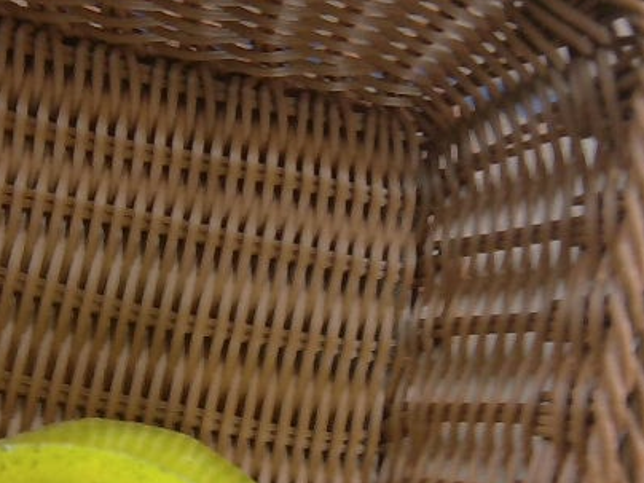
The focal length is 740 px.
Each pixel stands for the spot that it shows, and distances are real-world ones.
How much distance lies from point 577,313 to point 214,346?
3.66 inches

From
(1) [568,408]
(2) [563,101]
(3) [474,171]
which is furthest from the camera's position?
(3) [474,171]

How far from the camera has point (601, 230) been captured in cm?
18.5

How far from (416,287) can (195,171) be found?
0.241ft

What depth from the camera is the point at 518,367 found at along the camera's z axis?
0.189 meters

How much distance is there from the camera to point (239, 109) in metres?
0.216

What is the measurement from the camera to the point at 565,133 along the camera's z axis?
197mm

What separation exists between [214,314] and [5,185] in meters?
0.067

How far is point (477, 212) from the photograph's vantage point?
0.702ft

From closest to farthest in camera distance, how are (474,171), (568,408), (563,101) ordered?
(568,408)
(563,101)
(474,171)

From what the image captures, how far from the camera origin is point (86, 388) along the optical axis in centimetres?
19.5

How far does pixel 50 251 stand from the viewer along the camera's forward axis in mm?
196

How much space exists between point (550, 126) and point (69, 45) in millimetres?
132

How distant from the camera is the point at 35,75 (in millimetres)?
201

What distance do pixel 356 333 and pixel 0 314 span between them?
0.324 ft

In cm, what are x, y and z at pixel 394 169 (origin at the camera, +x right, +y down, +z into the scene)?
(2.1, -2.1, 22.5)

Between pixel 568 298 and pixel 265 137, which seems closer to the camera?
pixel 568 298

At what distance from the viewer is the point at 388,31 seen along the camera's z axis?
0.204 metres

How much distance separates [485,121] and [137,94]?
9.8 cm

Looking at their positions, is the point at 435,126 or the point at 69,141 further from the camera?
the point at 435,126

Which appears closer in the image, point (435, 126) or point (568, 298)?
point (568, 298)

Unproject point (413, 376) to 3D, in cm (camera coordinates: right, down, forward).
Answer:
(2.6, 3.9, 21.4)

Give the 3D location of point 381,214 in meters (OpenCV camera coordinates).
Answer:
(0.017, -0.008, 0.223)
